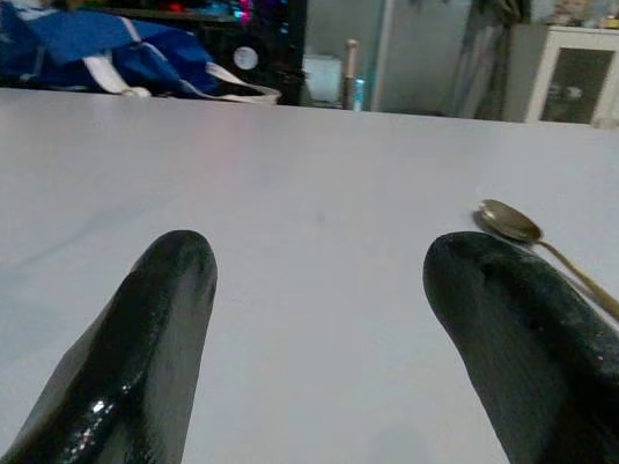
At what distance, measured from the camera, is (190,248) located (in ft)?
0.300

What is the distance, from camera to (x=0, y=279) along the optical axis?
0.248 meters

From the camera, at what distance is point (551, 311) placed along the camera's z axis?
0.230 feet

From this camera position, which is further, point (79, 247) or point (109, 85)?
point (109, 85)

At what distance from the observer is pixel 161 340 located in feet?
0.215

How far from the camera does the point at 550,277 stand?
7.7cm

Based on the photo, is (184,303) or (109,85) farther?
(109,85)

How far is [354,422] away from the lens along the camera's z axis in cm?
18.2

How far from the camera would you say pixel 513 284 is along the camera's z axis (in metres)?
0.077

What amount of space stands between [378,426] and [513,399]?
115mm

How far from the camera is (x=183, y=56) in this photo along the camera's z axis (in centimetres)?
88.6

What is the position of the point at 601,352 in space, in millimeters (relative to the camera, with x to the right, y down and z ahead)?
(38, 16, 64)

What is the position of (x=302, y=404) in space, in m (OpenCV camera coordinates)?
(-0.003, 0.068, 0.188)

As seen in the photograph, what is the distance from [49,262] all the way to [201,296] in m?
0.217

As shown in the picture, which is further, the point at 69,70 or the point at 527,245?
the point at 69,70

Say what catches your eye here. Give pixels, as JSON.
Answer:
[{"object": "white glass-door cabinet", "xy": [588, 72]}]

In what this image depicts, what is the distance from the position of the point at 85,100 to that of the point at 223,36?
0.397 m
